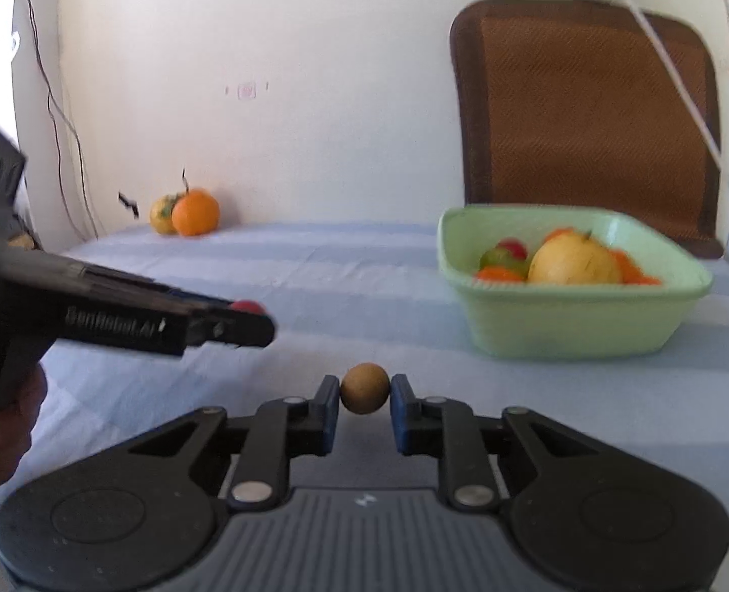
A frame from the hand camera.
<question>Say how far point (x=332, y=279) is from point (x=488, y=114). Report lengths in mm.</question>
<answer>The distance is about 291 millimetres.</answer>
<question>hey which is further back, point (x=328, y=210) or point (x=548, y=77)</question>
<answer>That's point (x=328, y=210).</answer>
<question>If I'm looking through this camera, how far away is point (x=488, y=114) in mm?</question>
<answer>I'd say 413 millimetres.</answer>
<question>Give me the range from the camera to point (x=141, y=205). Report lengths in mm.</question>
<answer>Roughly 690 millimetres.</answer>
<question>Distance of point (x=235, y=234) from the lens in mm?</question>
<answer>Roughly 540 millimetres.</answer>
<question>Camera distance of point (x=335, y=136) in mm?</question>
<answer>I'd say 508 millimetres.</answer>
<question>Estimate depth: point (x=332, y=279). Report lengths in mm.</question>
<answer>Approximately 337 millimetres.</answer>
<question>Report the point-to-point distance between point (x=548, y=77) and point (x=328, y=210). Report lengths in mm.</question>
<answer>Straight line: 371 millimetres.</answer>
